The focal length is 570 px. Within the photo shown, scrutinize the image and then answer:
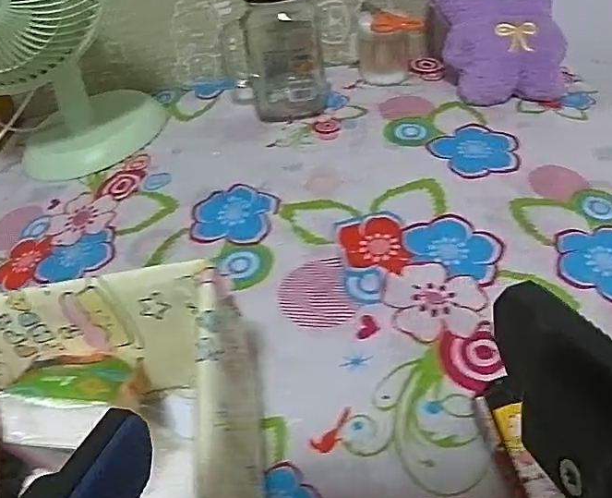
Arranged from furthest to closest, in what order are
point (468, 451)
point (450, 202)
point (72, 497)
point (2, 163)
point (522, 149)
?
point (2, 163) → point (522, 149) → point (450, 202) → point (468, 451) → point (72, 497)

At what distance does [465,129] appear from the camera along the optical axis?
52.5 centimetres

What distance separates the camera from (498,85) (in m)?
0.543

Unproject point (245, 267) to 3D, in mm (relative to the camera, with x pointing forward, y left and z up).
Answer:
(408, 44, -13)

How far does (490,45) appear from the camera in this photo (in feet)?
1.743

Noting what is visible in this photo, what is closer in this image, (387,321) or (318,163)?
(387,321)

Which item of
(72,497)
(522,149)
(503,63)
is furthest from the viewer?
(503,63)

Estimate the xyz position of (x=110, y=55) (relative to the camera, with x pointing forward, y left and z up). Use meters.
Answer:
(0.663, 0.253, 0.242)

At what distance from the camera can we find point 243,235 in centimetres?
43.9

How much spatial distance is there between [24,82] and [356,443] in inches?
16.84

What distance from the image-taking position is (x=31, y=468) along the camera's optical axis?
0.239 m

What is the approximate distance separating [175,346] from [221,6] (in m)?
0.490

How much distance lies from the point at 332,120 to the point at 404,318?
0.910 feet

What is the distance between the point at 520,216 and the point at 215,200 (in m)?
0.251

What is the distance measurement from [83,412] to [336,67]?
0.557m

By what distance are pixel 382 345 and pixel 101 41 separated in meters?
0.540

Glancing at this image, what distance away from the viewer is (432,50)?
67.8 centimetres

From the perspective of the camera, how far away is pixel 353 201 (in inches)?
17.90

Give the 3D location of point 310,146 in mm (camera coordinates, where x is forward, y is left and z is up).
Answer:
(530, -3, 96)

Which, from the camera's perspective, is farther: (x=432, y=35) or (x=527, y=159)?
(x=432, y=35)

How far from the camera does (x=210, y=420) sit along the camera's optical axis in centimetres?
19.8

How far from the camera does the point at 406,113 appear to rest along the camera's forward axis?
559 millimetres

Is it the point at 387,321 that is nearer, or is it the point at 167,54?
the point at 387,321
